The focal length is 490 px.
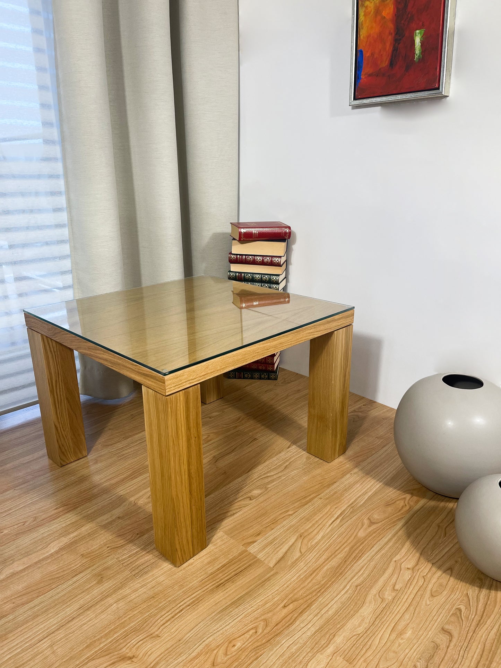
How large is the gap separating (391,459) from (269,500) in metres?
0.42

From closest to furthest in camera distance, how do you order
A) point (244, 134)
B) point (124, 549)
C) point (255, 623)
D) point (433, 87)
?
point (255, 623), point (124, 549), point (433, 87), point (244, 134)

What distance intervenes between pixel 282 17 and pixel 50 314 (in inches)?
53.2

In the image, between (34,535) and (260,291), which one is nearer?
(34,535)

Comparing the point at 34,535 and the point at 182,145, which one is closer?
the point at 34,535

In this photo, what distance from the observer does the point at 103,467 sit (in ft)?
4.78

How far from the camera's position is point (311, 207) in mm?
1854

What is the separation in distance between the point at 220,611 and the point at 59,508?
1.80ft

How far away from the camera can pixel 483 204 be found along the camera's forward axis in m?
1.42

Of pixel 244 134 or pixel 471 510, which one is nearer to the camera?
pixel 471 510

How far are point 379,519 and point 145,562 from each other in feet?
1.88

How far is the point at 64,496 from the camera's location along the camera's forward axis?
4.37ft

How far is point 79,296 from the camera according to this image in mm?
1774

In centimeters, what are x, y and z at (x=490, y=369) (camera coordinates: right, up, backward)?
(74, -11, -152)

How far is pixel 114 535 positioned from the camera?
1187mm

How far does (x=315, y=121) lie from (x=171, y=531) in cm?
143

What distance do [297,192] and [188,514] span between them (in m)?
1.28

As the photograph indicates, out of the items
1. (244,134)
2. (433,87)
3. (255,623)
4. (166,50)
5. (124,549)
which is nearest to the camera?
(255,623)

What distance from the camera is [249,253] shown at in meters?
1.87

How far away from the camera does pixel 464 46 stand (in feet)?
4.46

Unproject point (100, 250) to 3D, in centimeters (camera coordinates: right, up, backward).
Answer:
(-51, 29, -168)

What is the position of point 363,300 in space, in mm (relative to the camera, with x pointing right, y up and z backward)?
(410, 123, -1780)

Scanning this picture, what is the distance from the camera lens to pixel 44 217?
174 centimetres
